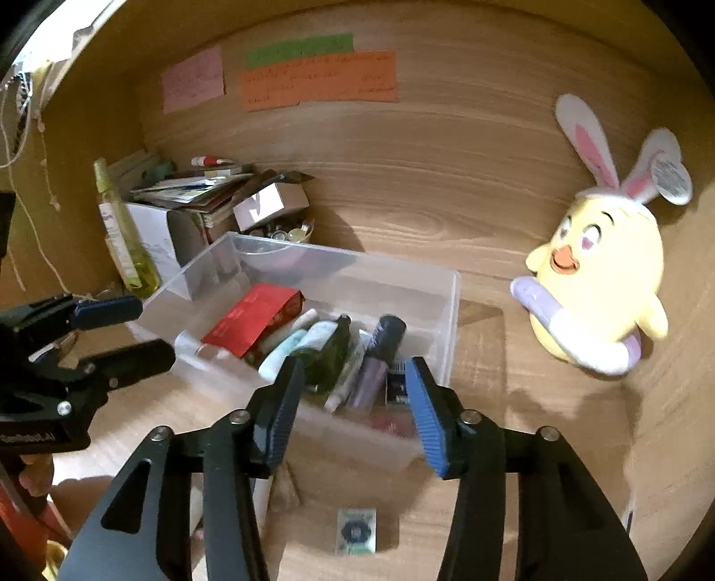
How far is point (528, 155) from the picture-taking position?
0.233 m

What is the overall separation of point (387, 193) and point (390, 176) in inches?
0.89

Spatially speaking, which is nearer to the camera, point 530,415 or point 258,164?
point 530,415

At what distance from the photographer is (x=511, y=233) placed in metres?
0.298

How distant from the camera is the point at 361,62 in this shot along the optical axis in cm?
22.5

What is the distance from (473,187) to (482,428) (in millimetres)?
289

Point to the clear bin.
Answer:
[451,313]

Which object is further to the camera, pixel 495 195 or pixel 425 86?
pixel 495 195

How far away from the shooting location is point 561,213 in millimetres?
254

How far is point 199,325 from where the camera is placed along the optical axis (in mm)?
270

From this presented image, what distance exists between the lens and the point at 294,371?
104 mm

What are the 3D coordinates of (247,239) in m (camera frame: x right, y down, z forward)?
(-0.117, -0.064, 0.292)

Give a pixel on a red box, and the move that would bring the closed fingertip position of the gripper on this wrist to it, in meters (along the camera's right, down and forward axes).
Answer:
(254, 319), offset (-0.093, -0.015, 0.121)

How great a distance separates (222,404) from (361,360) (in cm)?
13.2

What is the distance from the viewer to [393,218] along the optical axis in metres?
0.342

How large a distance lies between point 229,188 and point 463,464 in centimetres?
36.1

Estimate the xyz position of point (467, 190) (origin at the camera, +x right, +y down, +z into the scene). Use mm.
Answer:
(136, -125, 288)

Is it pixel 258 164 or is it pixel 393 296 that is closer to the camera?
pixel 393 296

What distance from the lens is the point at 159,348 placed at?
0.370ft
